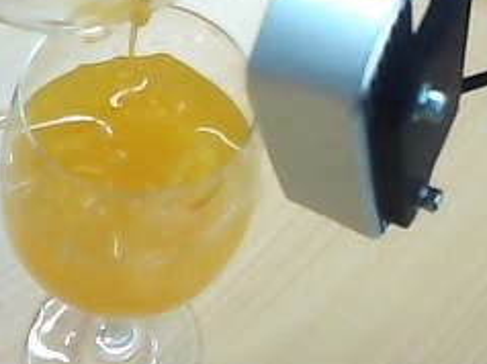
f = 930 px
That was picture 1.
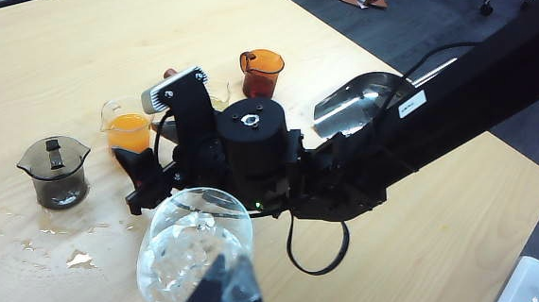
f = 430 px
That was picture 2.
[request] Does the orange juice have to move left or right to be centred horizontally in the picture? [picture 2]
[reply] Right.
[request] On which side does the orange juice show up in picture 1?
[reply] Left.
